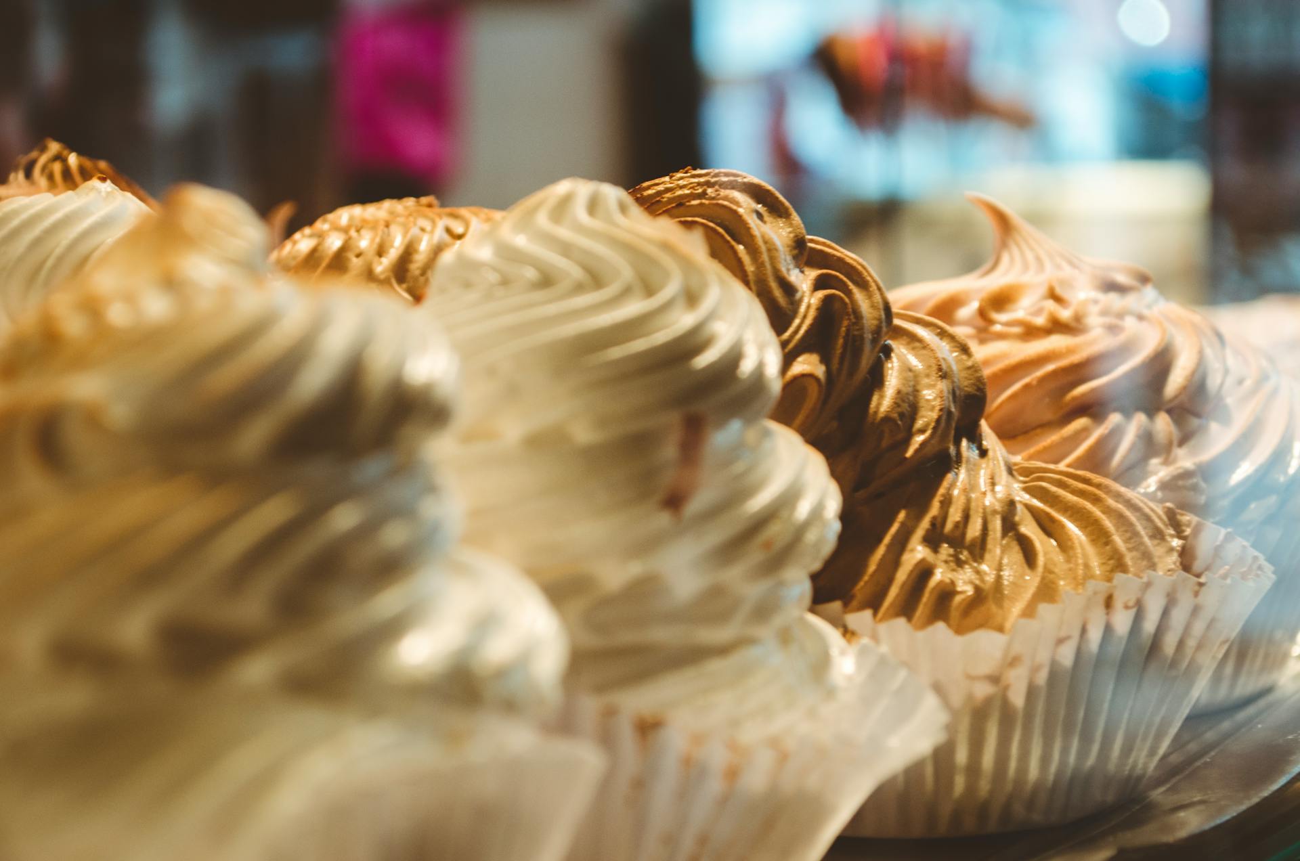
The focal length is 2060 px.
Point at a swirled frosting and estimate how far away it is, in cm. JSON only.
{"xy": [913, 436], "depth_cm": 31.4}
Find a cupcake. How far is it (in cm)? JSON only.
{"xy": [975, 545], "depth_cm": 31.5}
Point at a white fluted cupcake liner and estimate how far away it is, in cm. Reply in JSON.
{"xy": [1062, 696], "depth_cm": 31.1}
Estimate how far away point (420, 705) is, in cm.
21.1
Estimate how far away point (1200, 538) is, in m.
0.334
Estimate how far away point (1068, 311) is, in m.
0.375
